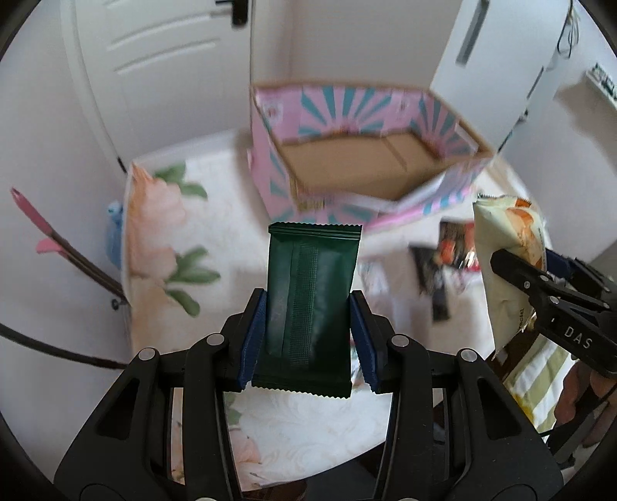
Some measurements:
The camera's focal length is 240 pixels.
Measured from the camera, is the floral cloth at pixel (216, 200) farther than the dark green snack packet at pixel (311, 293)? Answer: yes
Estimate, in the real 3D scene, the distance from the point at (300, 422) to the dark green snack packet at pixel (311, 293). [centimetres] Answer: 14.6
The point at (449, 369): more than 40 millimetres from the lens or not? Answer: yes
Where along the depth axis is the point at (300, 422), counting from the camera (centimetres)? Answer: 16.0
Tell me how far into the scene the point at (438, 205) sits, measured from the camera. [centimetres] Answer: 29.9
